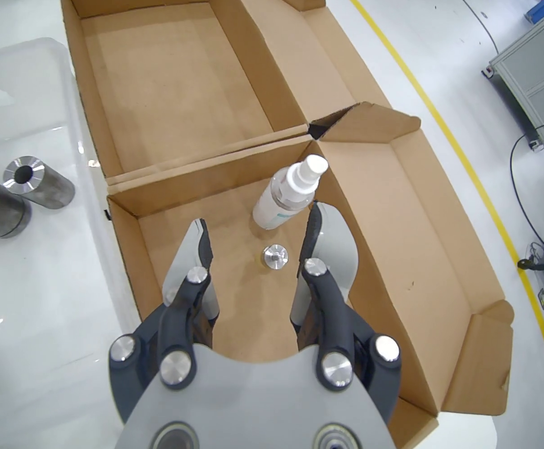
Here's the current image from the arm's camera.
the cardboard box @ [413, 244] distance from viewpoint:
286 mm.
the surface at [353, 115] range from camera:
230 mm.
spatial distance the cardboard box @ [413, 244] to the surface at [353, 115]:
185 mm.
estimated 3D distance, the surface at [190, 71] to the surface at [416, 178]:
395 mm.
